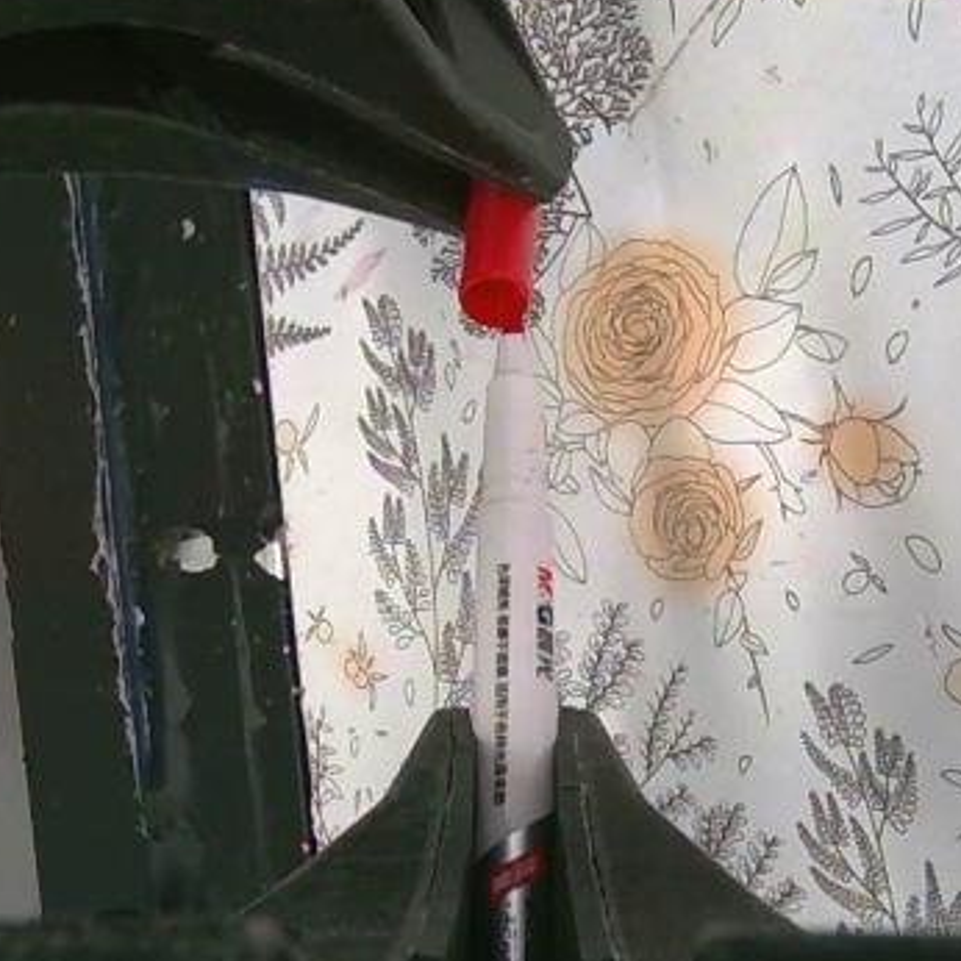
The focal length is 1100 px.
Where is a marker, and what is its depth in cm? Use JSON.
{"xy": [512, 679], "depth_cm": 12.9}
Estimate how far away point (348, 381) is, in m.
0.274
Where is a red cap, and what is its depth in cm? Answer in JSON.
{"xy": [498, 218], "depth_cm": 16.7}
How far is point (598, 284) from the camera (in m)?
0.238
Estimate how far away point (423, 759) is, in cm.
12.0
